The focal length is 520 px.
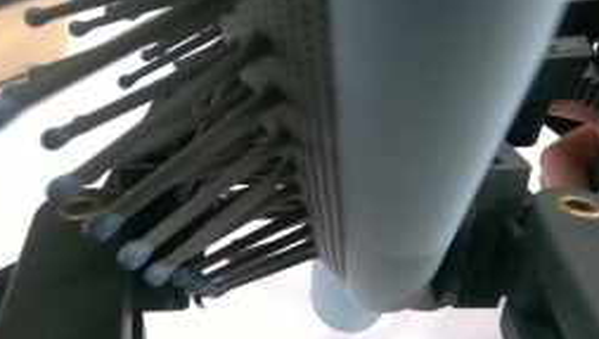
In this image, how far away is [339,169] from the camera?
6.2 cm

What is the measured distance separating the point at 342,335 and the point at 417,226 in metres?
0.19

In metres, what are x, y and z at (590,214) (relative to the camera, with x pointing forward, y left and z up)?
(0.078, -0.043, -0.007)

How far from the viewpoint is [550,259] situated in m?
0.07

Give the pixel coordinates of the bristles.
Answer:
[131,145]

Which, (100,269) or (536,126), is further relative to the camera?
(536,126)

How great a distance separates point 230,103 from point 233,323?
178 mm

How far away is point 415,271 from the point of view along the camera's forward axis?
3.13 inches

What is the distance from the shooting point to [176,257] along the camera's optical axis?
0.08 meters

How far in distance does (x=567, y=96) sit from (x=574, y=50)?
15 millimetres

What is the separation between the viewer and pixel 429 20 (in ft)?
0.14

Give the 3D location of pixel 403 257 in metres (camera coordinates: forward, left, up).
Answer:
(0.075, -0.015, -0.013)

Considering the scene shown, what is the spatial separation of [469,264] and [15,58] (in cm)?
22.8

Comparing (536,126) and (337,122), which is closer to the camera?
(337,122)

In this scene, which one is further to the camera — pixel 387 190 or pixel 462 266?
pixel 462 266

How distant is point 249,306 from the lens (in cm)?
23.2

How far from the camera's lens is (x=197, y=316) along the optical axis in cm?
21.8

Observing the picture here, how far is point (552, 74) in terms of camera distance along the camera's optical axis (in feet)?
0.54
